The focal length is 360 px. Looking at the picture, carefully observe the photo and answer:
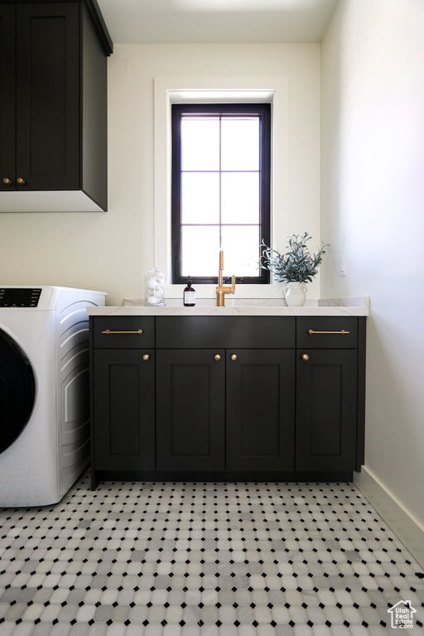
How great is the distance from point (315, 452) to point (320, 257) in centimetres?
107

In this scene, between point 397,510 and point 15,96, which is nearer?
point 397,510

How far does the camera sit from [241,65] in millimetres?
2186

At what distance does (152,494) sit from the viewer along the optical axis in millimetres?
1634

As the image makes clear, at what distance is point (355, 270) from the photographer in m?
1.74

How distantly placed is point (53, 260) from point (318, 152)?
1769mm

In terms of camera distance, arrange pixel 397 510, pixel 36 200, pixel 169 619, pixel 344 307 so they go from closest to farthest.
pixel 169 619 → pixel 397 510 → pixel 344 307 → pixel 36 200

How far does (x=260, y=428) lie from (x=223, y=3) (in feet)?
7.22

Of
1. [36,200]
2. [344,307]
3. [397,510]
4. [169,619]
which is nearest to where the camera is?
[169,619]

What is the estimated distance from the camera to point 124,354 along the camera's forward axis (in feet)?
5.48

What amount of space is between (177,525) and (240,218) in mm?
1779

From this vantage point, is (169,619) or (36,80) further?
(36,80)

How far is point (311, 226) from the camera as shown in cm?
222

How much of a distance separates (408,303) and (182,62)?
198 cm

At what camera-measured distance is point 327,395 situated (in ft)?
5.43

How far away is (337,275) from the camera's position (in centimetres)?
197

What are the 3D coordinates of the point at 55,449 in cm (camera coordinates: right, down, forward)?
(-67, 56, 153)

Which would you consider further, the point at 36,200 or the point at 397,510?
the point at 36,200

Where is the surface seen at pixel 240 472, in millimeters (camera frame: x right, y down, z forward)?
(139, 751, 1739)

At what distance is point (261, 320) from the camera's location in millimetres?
1660

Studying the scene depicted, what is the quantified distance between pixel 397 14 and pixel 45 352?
1.88m

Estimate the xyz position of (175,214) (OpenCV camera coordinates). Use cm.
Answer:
(-24, -67, 234)

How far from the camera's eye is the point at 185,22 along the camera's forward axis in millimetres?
2023
